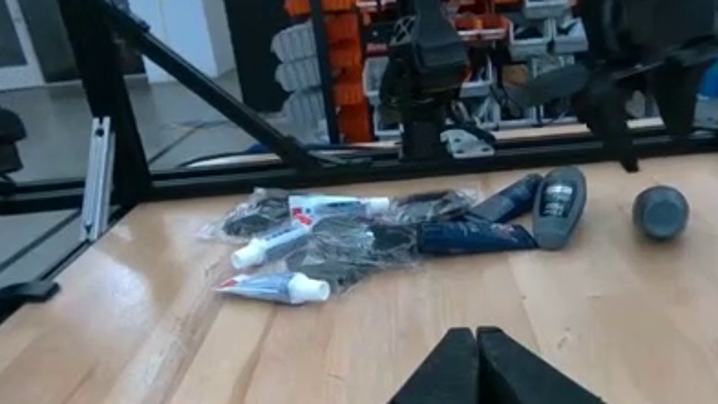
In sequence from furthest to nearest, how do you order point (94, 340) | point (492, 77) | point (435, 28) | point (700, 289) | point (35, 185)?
point (492, 77)
point (35, 185)
point (435, 28)
point (94, 340)
point (700, 289)

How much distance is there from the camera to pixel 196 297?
19.68 inches

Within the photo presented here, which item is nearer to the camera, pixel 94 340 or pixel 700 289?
pixel 700 289

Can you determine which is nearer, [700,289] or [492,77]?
[700,289]

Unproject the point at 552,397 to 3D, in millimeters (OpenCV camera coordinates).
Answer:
(25, 25, 71)

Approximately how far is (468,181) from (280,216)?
22.5cm

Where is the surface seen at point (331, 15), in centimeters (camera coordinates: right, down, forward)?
(-11.7, -85.4, 281.8)

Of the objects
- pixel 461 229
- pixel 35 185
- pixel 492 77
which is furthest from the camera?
pixel 492 77

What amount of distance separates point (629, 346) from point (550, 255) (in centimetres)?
14.1

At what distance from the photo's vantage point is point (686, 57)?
17.24 inches

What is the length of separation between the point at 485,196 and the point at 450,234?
139 mm

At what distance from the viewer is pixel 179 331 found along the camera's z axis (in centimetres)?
44.8

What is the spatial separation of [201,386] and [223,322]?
3.12 inches

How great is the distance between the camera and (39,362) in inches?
17.08

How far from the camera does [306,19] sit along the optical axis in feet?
9.581

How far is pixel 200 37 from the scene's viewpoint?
5325mm

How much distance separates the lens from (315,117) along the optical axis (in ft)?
9.654

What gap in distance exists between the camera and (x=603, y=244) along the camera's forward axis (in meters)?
0.491

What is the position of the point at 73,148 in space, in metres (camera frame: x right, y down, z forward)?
(-1.803, -0.327, 3.967)

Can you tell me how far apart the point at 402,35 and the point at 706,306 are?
436mm

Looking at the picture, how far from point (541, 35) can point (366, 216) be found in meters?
1.855

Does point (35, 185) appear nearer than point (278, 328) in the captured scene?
No

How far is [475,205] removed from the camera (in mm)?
617
